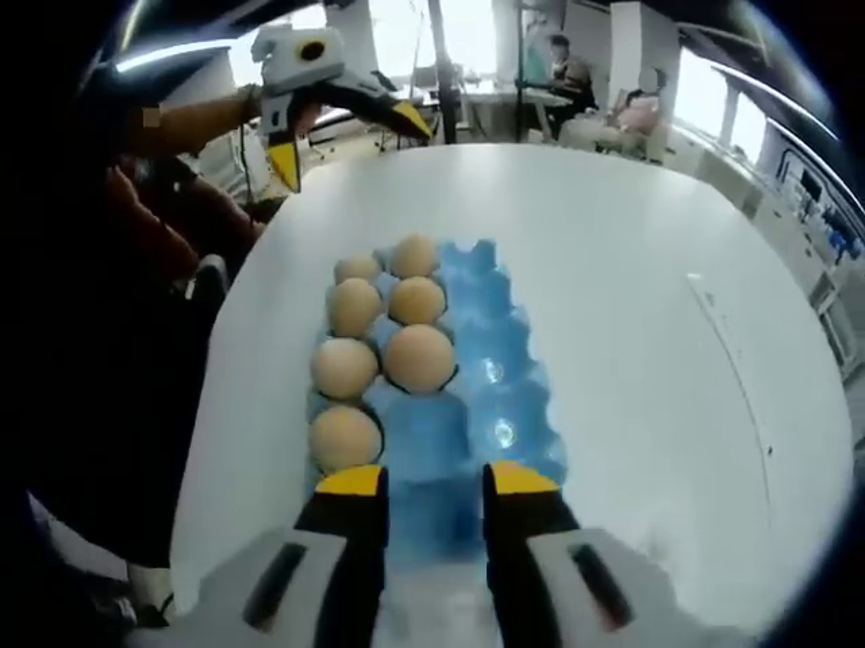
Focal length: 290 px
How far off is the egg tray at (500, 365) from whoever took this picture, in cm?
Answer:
I'd estimate 17.7 cm.
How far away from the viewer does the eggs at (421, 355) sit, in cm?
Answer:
14.9 cm from the camera.
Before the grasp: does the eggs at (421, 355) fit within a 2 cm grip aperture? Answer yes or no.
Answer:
No
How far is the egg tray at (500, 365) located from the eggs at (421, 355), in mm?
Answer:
Roughly 57 mm.
